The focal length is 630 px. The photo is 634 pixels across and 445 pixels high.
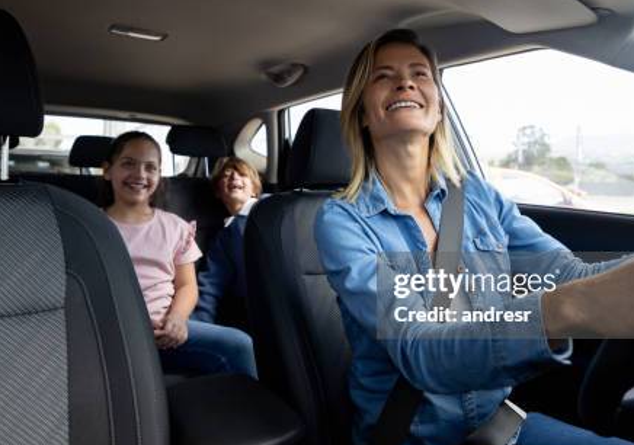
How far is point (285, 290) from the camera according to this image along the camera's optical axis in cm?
164

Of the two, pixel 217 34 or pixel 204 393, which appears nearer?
pixel 204 393

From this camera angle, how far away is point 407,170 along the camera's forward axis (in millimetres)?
1543

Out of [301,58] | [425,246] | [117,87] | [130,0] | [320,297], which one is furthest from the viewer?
[117,87]

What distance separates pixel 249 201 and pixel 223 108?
913mm

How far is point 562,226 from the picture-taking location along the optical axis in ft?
7.69

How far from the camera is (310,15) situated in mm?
2737

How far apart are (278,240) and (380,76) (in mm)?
510

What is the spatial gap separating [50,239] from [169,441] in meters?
0.47

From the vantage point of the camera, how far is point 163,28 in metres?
2.93

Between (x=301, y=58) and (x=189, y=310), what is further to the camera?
(x=301, y=58)

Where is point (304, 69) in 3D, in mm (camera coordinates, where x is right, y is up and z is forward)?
(-68, 842, 3442)

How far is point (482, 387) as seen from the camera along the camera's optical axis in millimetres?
1026

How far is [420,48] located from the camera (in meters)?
1.62

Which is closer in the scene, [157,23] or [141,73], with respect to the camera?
[157,23]

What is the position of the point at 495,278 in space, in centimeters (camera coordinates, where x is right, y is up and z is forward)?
(41, -13, 148)

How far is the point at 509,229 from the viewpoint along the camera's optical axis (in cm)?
162

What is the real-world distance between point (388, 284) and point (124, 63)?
273 cm

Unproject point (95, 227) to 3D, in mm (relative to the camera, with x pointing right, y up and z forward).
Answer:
(-468, -11, 1325)

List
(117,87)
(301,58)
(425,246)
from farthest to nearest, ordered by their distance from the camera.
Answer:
(117,87) > (301,58) > (425,246)

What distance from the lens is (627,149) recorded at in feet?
6.99

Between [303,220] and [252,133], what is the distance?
8.76 ft

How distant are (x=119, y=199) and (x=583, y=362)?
1.95 meters
